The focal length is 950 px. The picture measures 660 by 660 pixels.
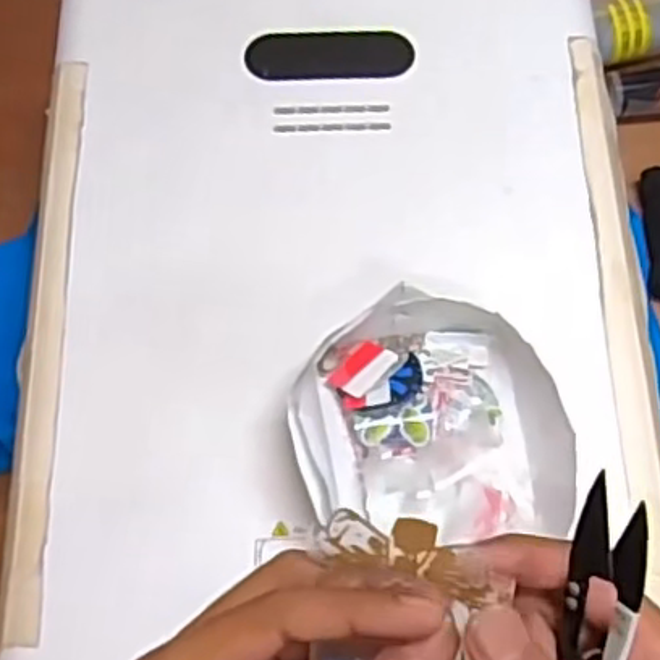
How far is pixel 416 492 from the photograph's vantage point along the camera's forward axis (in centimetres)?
54.5

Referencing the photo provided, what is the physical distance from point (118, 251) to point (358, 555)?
39.2 centimetres

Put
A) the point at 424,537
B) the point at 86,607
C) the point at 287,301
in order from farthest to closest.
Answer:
1. the point at 287,301
2. the point at 86,607
3. the point at 424,537

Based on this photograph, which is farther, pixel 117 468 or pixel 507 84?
pixel 507 84

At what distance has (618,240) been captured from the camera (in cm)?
63.9

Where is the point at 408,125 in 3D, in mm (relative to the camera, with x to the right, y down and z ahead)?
(56, -146, 676)

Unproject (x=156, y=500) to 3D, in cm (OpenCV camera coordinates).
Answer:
(-10.6, 10.4, 58.6)

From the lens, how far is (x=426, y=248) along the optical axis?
644mm

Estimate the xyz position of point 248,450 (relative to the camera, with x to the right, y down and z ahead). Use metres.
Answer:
(-0.050, 0.075, 0.594)

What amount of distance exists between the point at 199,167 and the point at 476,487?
291mm

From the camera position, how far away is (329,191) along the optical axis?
66.0cm

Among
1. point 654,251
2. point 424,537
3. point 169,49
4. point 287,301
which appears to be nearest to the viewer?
point 424,537

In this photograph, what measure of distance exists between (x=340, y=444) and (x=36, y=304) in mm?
225

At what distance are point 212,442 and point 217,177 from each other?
187mm

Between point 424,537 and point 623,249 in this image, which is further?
point 623,249

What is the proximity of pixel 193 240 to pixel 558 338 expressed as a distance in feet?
0.824

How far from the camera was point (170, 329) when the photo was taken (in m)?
0.621

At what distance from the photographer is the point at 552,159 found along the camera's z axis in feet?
2.162

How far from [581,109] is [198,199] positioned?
11.05 inches

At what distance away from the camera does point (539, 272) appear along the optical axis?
0.630m

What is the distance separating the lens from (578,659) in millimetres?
309

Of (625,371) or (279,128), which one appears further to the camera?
(279,128)

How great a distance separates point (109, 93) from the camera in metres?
0.687
